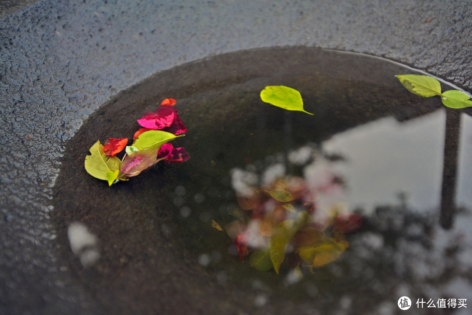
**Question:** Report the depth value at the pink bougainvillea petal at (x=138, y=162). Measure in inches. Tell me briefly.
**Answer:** Looks like 18.3 inches.

